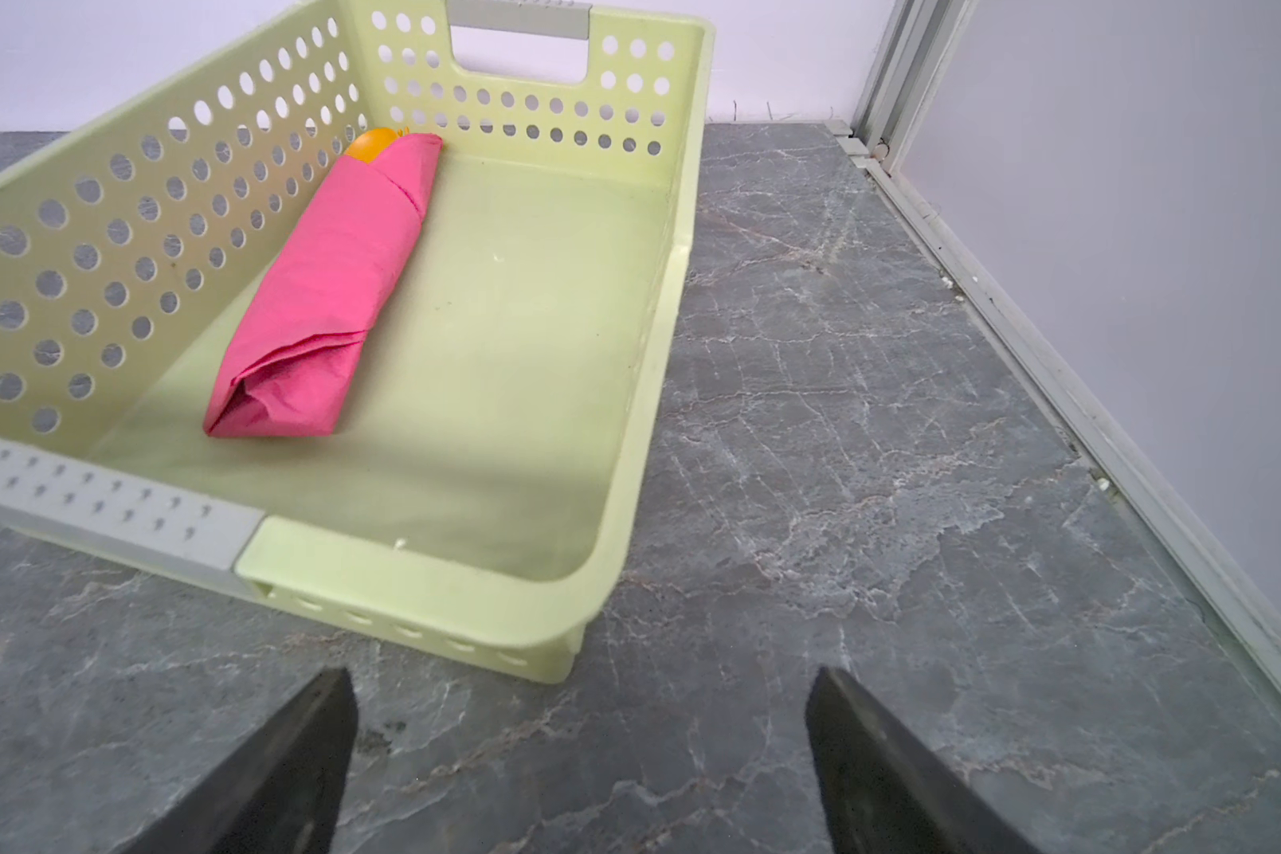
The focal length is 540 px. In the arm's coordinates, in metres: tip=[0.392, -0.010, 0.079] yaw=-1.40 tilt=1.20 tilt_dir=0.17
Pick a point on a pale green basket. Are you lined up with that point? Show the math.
Pale green basket: pixel (468, 596)
Spot straight below the gripper: (574, 774)
Offset right in the picture ~ -0.017 m
Offset up in the picture ~ 0.011 m
Picture right, in the arm's axes = (cos(yaw), sin(yaw)) = (cos(-1.40), sin(-1.40)) = (0.170, -0.985)
Picture up, in the arm's axes = (-sin(yaw), cos(yaw)) = (0.985, 0.170)
Move = offset right * picture right + offset up * picture up = -0.017 * (0.170, -0.985) + 0.011 * (0.985, 0.170) = (0.008, 0.019) m
New position = tip + move = (0.392, -0.010) + (0.008, 0.019) = (0.400, 0.009) m
Length of the move = sqrt(0.008**2 + 0.019**2) = 0.021 m
Lined up (within 0.02 m)? 0.021 >= 0.02, so no
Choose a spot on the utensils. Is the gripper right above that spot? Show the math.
Utensils: pixel (373, 146)
Spot straight below the gripper: (574, 774)
Offset right in the picture ~ -0.111 m
Offset up in the picture ~ 0.272 m
Picture right, in the arm's axes = (cos(yaw), sin(yaw)) = (cos(-1.40), sin(-1.40)) = (0.170, -0.985)
Picture up, in the arm's axes = (-sin(yaw), cos(yaw)) = (0.985, 0.170)
Move = offset right * picture right + offset up * picture up = -0.111 * (0.170, -0.985) + 0.272 * (0.985, 0.170) = (0.249, 0.156) m
New position = tip + move = (0.392, -0.010) + (0.249, 0.156) = (0.641, 0.146) m
Length of the move = sqrt(0.249**2 + 0.156**2) = 0.294 m
Lined up (within 0.02 m)? 0.294 >= 0.02, so no
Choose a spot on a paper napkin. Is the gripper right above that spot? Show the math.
Paper napkin: pixel (337, 289)
Spot straight below the gripper: (574, 774)
Offset right in the picture ~ -0.099 m
Offset up in the picture ~ 0.157 m
Picture right, in the arm's axes = (cos(yaw), sin(yaw)) = (cos(-1.40), sin(-1.40)) = (0.170, -0.985)
Picture up, in the arm's axes = (-sin(yaw), cos(yaw)) = (0.985, 0.170)
Move = offset right * picture right + offset up * picture up = -0.099 * (0.170, -0.985) + 0.157 * (0.985, 0.170) = (0.138, 0.124) m
New position = tip + move = (0.392, -0.010) + (0.138, 0.124) = (0.530, 0.114) m
Length of the move = sqrt(0.138**2 + 0.124**2) = 0.186 m
Lined up (within 0.02 m)? 0.186 >= 0.02, so no
